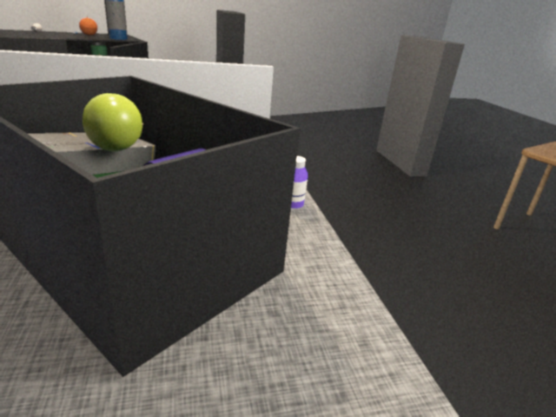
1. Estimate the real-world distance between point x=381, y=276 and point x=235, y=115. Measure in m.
1.3
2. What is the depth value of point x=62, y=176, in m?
0.3
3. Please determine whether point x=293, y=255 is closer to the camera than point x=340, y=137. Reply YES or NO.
YES
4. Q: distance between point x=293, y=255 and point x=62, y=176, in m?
0.4
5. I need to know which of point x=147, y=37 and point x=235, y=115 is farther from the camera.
point x=147, y=37
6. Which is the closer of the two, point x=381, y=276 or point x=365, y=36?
point x=381, y=276
